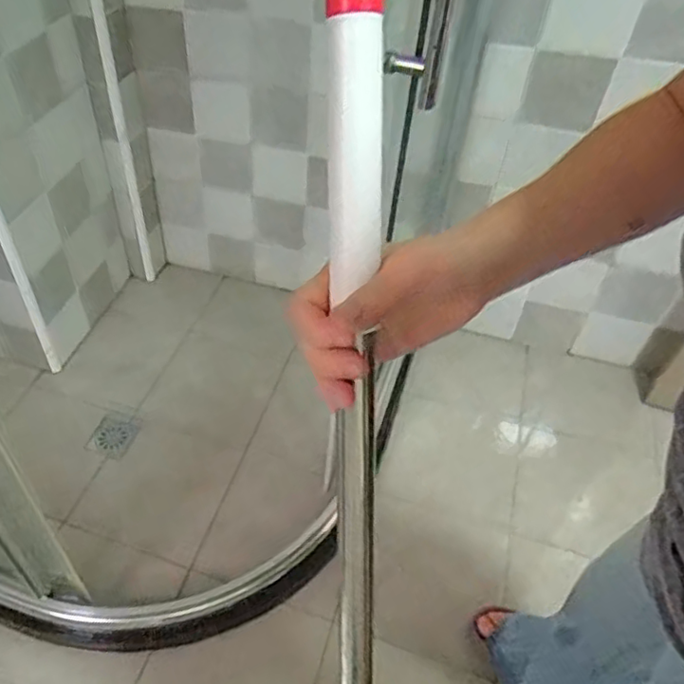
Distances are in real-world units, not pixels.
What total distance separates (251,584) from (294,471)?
0.394m

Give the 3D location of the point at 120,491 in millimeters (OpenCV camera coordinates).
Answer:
(-546, 366, 1406)

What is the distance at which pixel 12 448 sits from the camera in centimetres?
140.0

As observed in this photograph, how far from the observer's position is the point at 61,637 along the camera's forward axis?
1.098 meters

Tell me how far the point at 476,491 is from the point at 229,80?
3.956 feet

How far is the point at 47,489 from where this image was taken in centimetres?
133.1

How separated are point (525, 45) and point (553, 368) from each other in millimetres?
819

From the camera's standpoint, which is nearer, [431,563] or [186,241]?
[431,563]

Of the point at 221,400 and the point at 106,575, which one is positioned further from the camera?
the point at 221,400

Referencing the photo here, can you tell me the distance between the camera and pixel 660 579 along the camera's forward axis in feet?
1.415

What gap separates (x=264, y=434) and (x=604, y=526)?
84.8cm

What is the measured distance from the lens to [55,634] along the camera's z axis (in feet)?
3.596

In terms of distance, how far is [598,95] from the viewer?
1.333 m

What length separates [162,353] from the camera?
6.233 feet

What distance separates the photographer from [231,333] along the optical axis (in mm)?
1843

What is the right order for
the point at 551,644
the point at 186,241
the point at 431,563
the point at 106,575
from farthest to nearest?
the point at 186,241 > the point at 431,563 > the point at 106,575 > the point at 551,644

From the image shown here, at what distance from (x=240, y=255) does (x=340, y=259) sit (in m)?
1.653

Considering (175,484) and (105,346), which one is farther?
(105,346)

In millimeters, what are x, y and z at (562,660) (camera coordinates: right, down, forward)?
(306, 454, 902)

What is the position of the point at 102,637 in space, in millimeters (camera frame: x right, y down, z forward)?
(-466, 573, 1113)

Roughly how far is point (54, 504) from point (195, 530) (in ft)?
1.095

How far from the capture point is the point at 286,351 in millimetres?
1786

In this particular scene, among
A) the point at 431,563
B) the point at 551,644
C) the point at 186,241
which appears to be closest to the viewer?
the point at 551,644
